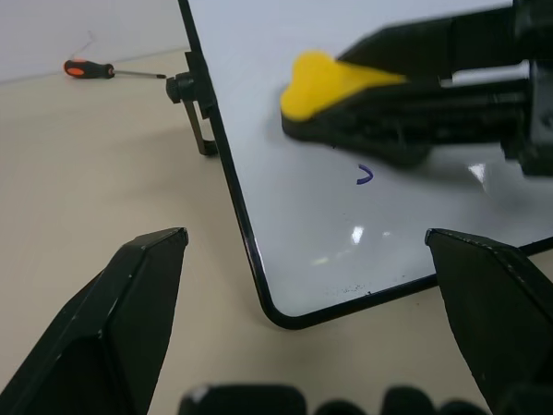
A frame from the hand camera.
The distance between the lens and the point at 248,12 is 196 mm.
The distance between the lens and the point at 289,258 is 157 mm.
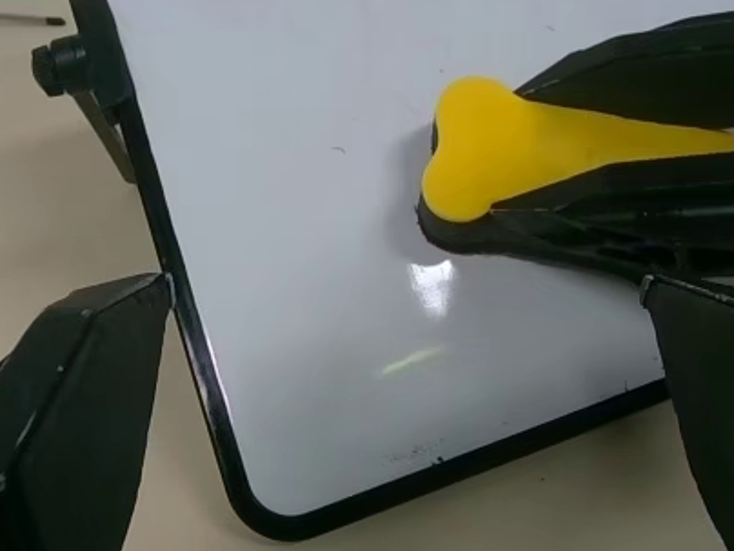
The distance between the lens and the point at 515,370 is 164 mm.
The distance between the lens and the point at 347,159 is 175 mm.
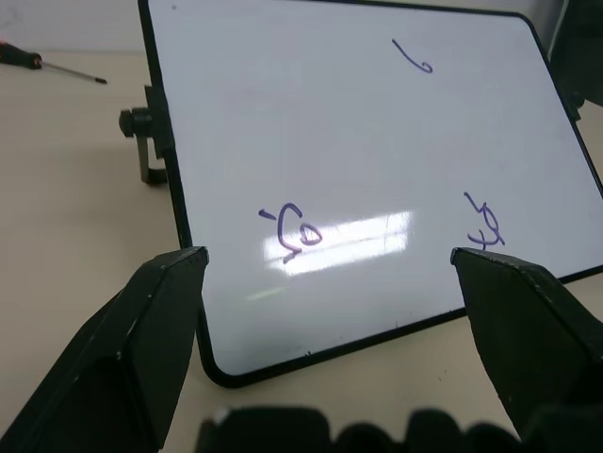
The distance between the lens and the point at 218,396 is 153 mm.
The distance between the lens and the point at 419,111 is 229 mm.
